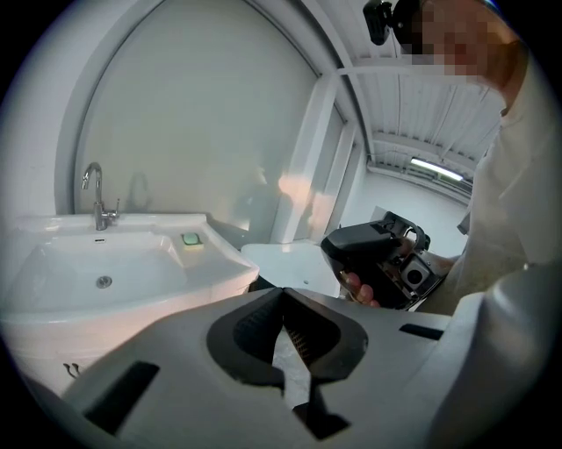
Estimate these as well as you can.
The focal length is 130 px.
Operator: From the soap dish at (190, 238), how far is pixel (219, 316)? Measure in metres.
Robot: 0.53 meters
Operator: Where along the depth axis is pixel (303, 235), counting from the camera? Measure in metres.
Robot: 2.08 meters
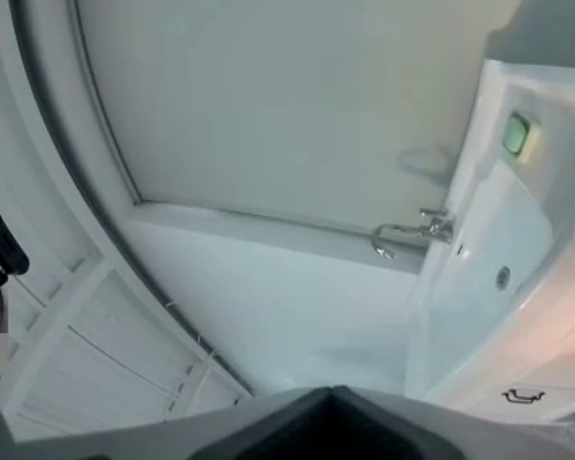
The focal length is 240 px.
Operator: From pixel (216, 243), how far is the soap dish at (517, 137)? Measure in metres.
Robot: 1.25 meters
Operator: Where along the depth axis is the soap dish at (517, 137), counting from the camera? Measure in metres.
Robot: 0.34 meters
